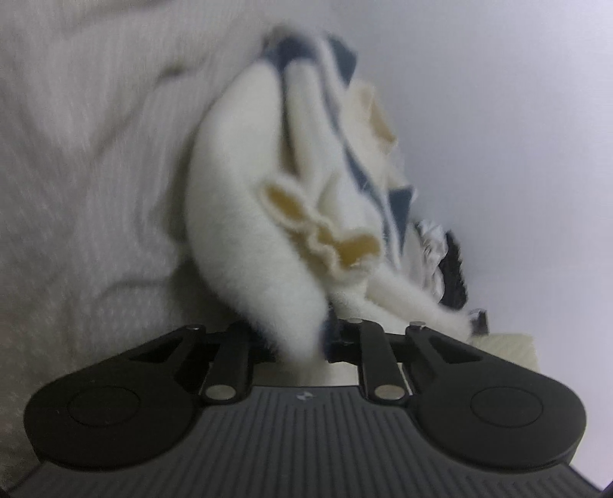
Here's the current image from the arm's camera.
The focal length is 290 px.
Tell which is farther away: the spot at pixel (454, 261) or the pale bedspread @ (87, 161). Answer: the spot at pixel (454, 261)
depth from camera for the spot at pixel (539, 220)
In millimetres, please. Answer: approximately 1046 millimetres
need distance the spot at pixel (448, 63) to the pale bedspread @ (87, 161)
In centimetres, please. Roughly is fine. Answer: approximately 131 centimetres
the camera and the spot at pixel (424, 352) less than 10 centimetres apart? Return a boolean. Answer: true
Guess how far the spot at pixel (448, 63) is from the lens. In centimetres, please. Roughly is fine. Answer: approximately 92 centimetres
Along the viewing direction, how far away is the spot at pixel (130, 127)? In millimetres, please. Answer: approximately 119 millimetres
